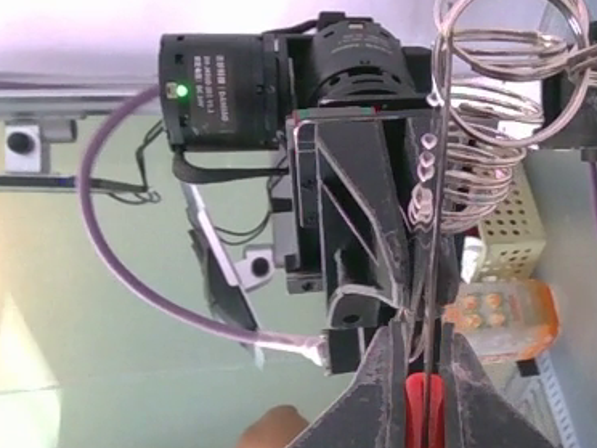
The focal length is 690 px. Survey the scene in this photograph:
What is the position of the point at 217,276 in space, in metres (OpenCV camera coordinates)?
(-0.074, 0.052, 0.693)

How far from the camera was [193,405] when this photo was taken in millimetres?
1755

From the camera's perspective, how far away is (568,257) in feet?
2.355

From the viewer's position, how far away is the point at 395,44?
13.44 inches

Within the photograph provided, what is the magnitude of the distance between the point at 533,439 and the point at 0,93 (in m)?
0.801

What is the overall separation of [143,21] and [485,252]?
433mm

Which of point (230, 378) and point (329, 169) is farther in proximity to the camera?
point (230, 378)

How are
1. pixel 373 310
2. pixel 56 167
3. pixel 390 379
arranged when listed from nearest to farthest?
pixel 390 379 < pixel 373 310 < pixel 56 167

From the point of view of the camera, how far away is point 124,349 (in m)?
1.559

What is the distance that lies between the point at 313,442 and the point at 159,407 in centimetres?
173.8

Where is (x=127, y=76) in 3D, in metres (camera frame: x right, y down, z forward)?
(-0.179, -0.159, 0.807)

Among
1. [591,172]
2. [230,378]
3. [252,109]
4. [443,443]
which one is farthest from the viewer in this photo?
[230,378]

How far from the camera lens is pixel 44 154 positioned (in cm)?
81.5

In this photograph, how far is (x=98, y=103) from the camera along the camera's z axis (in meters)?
0.803

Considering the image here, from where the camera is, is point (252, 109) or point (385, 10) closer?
point (252, 109)

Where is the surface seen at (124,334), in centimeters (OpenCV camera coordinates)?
(-35.2, 23.3, 152.2)

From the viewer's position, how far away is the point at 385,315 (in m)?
0.289

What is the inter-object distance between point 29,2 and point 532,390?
27.45 inches

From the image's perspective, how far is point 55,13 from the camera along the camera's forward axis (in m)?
0.739

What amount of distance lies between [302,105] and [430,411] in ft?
0.840

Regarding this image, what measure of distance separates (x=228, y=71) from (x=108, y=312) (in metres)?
1.211

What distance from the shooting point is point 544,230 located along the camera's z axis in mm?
775

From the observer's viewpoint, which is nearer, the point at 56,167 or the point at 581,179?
the point at 581,179
